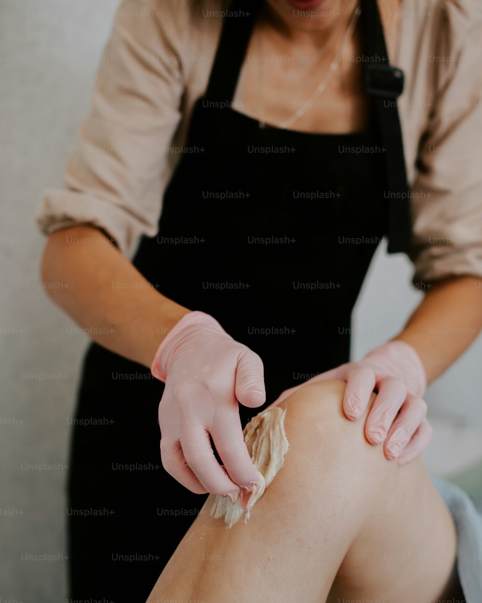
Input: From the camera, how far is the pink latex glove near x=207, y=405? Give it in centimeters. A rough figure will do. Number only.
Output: 70
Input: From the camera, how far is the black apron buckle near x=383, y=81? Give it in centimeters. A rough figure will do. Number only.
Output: 92
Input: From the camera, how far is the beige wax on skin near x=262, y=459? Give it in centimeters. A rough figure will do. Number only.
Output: 71
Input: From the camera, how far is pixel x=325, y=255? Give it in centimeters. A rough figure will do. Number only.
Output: 95
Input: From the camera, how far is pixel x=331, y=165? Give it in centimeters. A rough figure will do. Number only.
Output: 93
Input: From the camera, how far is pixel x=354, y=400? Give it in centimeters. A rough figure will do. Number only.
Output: 75
